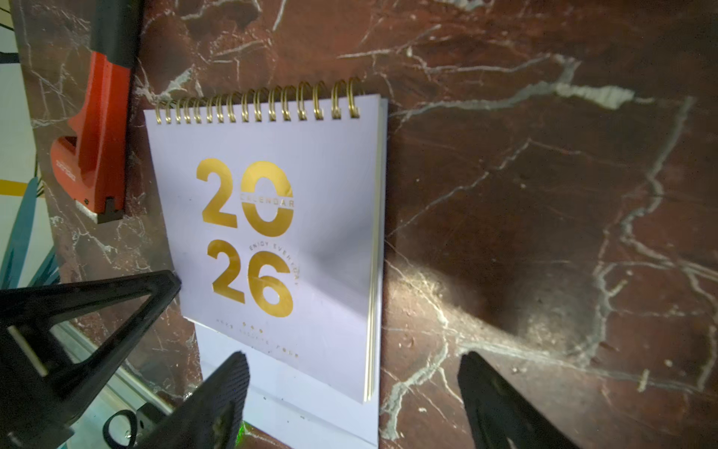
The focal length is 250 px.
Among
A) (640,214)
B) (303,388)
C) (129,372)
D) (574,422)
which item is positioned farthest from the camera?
(129,372)

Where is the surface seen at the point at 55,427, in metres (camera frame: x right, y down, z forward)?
(-0.135, 0.088, 0.114)

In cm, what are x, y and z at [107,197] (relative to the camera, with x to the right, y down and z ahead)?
(-18.9, -1.7, 19.4)

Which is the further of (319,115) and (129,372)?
(129,372)

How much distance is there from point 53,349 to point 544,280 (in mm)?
228

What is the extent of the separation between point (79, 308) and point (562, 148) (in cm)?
25.3

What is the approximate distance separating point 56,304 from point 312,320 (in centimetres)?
13.8

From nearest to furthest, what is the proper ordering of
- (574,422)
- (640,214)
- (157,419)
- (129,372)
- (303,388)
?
(640,214) < (574,422) < (303,388) < (157,419) < (129,372)

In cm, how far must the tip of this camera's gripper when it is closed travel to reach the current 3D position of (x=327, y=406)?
8.6

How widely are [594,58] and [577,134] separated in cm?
2.2

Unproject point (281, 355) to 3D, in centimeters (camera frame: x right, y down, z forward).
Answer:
(-4.3, 7.6, 15.4)

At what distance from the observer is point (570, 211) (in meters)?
0.09

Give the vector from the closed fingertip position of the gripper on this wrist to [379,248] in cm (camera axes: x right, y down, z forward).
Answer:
(1.2, -3.9, 2.2)

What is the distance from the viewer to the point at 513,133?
0.10 meters

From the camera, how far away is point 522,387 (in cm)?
11.3

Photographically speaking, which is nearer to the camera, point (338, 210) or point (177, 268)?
point (338, 210)

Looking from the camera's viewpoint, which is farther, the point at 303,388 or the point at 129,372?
the point at 129,372

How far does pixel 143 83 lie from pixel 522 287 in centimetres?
24.6

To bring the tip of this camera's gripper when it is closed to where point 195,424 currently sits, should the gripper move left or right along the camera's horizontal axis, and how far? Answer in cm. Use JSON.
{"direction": "left", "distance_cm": 4.1}

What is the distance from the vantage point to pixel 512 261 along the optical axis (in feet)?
0.34

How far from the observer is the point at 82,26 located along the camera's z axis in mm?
181

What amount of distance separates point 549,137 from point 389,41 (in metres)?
0.07

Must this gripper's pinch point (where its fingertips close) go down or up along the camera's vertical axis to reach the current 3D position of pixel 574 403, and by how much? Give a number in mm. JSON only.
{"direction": "down", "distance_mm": 21}

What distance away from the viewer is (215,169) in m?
0.14

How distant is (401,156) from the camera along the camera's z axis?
112 millimetres

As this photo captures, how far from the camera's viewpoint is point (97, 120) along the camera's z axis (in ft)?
0.56

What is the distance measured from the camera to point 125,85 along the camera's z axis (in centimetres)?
16.5
